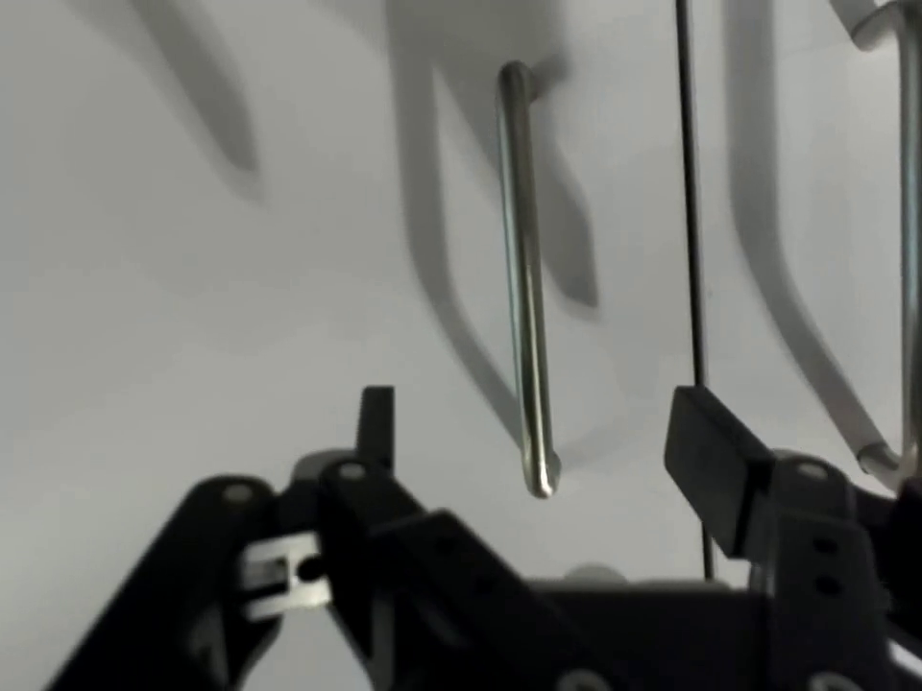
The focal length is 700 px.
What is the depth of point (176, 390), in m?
0.22
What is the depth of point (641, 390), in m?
0.20
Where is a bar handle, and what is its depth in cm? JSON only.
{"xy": [515, 83], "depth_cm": 17.5}
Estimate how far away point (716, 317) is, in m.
0.19
